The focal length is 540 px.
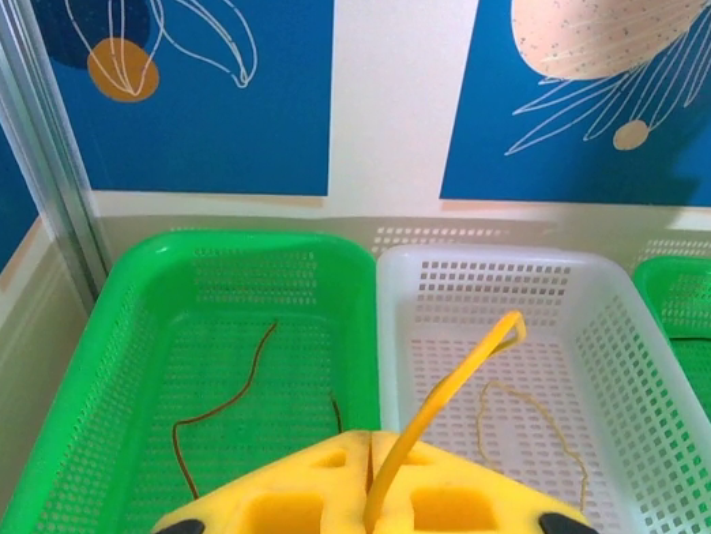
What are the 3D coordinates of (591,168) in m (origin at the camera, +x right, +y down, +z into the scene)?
(0.256, -0.107, 0.574)

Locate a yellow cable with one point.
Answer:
[455, 382]

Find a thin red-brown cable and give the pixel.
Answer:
(222, 407)

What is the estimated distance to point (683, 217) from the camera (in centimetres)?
62.6

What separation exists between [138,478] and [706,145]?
65.0 cm

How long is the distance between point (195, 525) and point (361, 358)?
43.9cm

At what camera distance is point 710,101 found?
1.714 feet

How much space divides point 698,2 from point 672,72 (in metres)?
0.06

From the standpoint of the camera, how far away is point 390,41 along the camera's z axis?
0.47 m

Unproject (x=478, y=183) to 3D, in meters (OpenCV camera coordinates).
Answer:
(0.134, -0.091, 0.582)

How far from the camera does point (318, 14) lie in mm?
455

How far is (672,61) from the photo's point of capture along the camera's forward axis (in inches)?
19.43

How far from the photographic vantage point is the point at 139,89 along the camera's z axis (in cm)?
49.5

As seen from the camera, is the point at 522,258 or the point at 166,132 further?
the point at 522,258

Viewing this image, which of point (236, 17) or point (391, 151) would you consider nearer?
point (236, 17)

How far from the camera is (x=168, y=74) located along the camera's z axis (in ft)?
1.59

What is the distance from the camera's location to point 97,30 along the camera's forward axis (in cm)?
45.7

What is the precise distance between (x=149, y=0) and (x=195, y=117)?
10.9 cm

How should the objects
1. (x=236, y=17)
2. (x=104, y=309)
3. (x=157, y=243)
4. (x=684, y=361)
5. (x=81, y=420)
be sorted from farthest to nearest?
(x=684, y=361), (x=157, y=243), (x=104, y=309), (x=236, y=17), (x=81, y=420)
